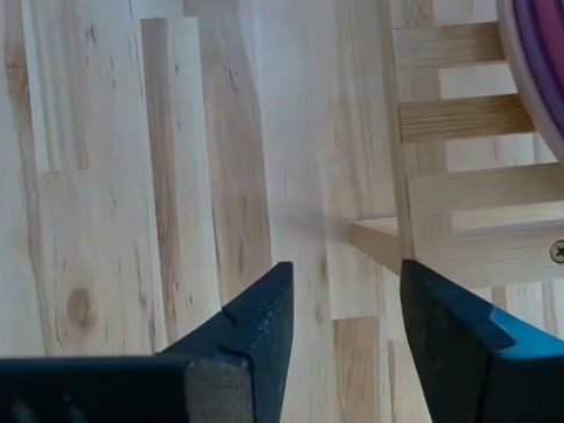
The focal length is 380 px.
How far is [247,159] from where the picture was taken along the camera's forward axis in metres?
0.31

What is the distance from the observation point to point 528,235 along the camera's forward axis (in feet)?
0.44

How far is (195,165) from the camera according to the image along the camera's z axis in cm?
30.7

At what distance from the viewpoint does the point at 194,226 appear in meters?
0.31

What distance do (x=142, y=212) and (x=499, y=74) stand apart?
0.31m

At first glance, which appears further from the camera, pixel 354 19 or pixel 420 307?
pixel 354 19

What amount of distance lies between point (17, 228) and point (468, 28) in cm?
33.5

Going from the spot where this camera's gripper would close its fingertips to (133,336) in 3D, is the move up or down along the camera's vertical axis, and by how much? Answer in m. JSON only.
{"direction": "down", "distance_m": 0.080}

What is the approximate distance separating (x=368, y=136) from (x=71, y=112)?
234 millimetres

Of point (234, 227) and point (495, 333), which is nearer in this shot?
point (495, 333)

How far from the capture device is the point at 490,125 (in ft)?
0.44

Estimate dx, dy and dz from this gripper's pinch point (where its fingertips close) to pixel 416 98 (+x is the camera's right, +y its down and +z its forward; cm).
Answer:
(3.0, -6.1, 2.8)

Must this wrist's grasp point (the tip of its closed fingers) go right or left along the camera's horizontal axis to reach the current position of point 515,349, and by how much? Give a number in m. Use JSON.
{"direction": "right", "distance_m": 0.017}

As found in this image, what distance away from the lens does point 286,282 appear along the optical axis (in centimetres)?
8.8

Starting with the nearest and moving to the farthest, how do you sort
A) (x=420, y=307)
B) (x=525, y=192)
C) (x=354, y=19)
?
1. (x=420, y=307)
2. (x=525, y=192)
3. (x=354, y=19)

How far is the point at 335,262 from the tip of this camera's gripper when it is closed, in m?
0.20

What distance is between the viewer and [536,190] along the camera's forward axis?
134mm

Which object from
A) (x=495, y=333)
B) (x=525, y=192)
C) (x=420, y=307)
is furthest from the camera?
(x=525, y=192)

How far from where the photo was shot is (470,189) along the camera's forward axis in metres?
0.14

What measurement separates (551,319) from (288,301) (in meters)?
0.32

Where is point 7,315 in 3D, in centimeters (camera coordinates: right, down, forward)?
(-21.2, 8.1, 31.1)

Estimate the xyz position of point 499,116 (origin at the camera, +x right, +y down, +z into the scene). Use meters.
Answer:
(0.081, -0.035, 0.134)

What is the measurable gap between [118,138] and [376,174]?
0.21 m

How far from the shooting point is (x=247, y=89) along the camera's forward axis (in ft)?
1.00

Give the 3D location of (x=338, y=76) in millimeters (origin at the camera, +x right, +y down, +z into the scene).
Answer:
(46, -108, 303)

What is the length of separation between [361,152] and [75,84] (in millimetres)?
229

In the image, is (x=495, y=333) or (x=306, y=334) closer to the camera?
(x=495, y=333)
